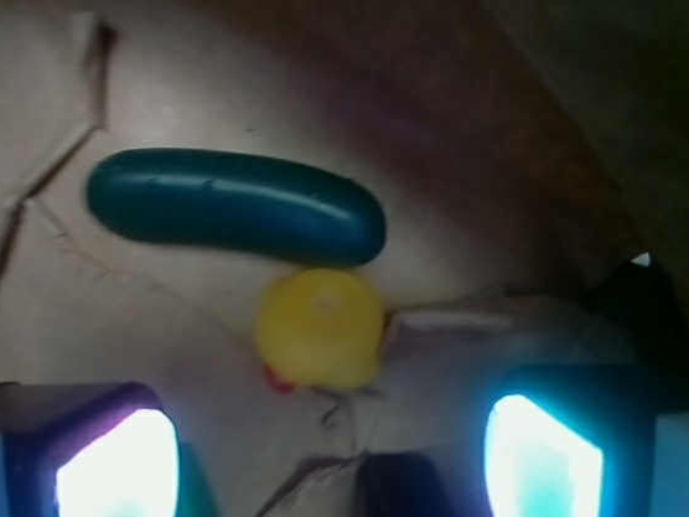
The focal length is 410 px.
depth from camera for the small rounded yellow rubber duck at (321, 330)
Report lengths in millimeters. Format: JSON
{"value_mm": 94}
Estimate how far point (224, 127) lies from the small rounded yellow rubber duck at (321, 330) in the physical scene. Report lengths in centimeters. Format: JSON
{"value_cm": 6.1}
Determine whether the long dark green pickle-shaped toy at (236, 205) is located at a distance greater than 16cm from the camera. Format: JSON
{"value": false}
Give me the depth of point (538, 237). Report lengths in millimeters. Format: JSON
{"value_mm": 119}
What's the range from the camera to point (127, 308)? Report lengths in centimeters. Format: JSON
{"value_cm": 11.1}
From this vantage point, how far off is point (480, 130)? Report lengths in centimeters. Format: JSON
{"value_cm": 10.8}
